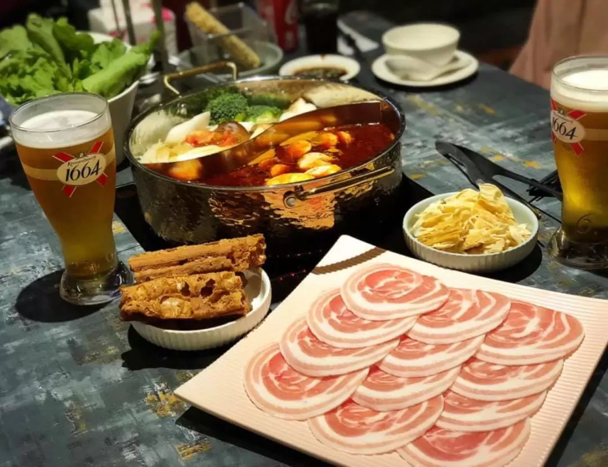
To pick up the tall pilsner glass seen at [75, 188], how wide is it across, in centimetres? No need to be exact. 7
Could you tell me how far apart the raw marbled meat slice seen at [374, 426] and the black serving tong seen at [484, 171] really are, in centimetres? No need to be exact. 42
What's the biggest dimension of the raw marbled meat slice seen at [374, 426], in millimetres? 95
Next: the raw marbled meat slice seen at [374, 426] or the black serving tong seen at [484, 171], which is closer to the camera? raw marbled meat slice
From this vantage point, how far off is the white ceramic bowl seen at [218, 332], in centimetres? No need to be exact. 88
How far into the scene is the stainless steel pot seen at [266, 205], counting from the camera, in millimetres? 945
